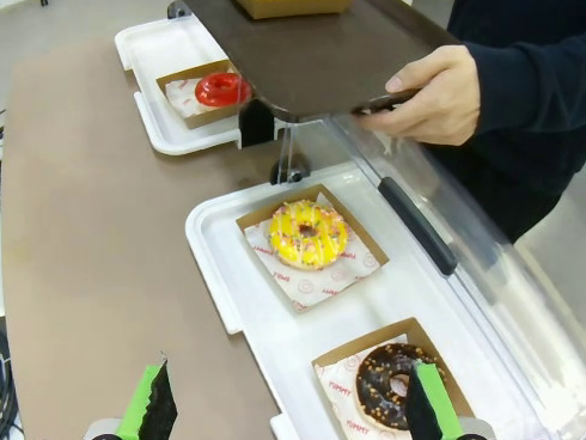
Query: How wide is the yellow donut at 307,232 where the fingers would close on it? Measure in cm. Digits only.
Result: 9.2
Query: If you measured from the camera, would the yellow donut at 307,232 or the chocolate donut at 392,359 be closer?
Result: chocolate donut
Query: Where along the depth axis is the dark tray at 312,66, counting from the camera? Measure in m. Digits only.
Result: 0.416
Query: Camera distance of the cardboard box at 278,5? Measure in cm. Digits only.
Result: 46.3
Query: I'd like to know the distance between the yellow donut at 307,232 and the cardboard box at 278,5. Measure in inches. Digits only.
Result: 11.0
